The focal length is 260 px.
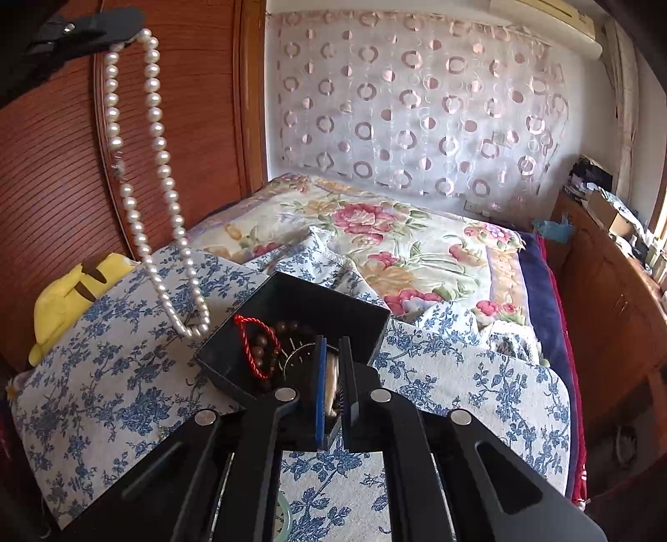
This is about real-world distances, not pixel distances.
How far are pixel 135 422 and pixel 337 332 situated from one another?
24.3cm

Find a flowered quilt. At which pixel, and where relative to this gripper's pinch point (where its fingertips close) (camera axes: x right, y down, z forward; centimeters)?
(375,234), offset (17.0, -22.4, 87.2)

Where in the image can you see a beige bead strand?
(331, 388)

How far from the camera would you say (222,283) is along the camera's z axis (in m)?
0.340

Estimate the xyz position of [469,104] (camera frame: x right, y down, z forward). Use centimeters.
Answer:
(95.5, -123.2, 127.6)

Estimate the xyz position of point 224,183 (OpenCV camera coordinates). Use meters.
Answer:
(-0.535, -0.483, 1.128)

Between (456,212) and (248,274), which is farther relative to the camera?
(456,212)

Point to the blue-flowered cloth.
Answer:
(104, 375)

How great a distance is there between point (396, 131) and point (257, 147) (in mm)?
1183

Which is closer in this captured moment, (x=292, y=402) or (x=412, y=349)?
(x=292, y=402)

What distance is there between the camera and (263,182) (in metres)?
2.222

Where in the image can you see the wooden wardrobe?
(54, 167)

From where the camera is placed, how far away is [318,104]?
1.688m

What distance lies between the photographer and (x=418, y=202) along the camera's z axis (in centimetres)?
190.6

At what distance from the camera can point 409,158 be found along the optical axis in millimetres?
1722

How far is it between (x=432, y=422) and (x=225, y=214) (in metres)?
1.086

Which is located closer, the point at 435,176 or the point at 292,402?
the point at 292,402

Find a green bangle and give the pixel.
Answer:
(285, 521)

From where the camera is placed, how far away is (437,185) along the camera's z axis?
1763mm

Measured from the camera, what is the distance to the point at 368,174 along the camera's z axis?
192.2 cm

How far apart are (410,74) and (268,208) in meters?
1.426

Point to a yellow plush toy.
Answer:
(71, 292)

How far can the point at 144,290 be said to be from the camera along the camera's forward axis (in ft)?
1.059
